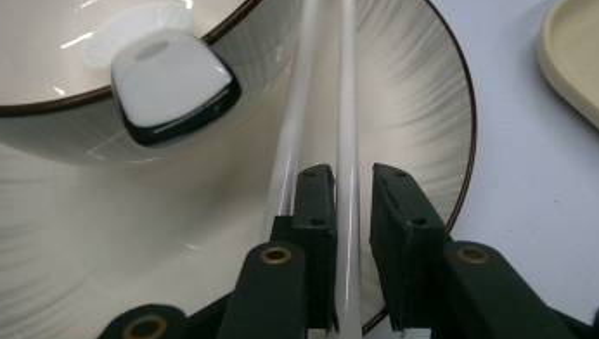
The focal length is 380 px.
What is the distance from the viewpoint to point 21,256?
12.8cm

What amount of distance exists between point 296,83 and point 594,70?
0.423 feet

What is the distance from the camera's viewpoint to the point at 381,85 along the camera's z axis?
14.7 cm

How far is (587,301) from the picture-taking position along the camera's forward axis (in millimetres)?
114

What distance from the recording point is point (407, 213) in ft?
0.25

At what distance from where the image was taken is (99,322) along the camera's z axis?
117 mm

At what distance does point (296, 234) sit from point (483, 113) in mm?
110

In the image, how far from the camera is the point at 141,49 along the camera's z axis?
0.225 ft

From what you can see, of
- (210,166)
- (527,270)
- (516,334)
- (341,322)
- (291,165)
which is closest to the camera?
(516,334)

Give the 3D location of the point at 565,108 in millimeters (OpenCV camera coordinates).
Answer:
(105, -24, 144)

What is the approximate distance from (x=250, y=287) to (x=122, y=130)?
0.172 feet

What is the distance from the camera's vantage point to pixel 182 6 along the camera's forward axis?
148 millimetres

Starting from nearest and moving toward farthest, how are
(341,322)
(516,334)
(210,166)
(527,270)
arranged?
1. (516,334)
2. (341,322)
3. (527,270)
4. (210,166)

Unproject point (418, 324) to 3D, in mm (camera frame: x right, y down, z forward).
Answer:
(24, 31, 74)

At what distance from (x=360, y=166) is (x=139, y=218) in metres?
0.08

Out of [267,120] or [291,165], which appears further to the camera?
[267,120]

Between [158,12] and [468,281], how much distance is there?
14.3 cm

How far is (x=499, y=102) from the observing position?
149 millimetres

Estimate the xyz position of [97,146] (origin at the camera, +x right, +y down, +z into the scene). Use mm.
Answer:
(-50, -6, 94)

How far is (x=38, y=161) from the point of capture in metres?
0.15

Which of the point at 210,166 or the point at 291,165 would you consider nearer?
the point at 291,165

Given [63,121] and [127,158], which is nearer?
[63,121]

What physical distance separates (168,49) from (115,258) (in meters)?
0.10
